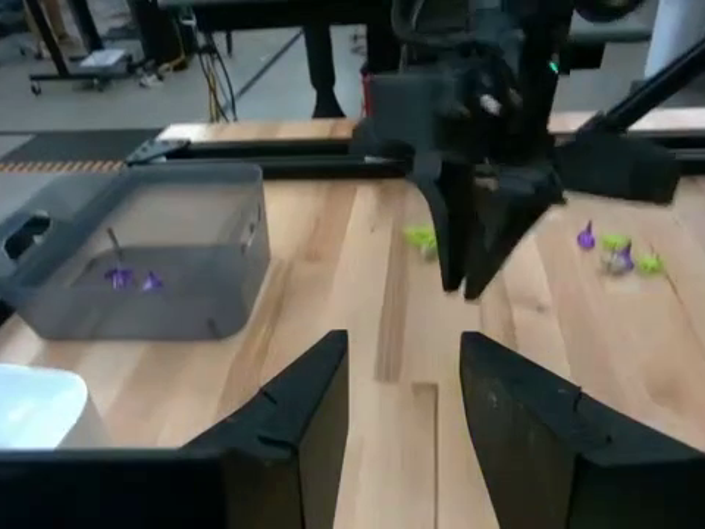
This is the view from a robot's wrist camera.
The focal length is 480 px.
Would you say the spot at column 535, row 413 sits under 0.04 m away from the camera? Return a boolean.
false

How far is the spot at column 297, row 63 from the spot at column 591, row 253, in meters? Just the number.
3.755

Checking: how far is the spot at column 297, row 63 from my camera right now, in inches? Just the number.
147.8

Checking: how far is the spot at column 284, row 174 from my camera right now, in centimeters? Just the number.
55.3

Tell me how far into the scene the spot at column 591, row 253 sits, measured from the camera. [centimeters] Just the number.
40.0

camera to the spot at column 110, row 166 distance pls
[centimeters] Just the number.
267.2

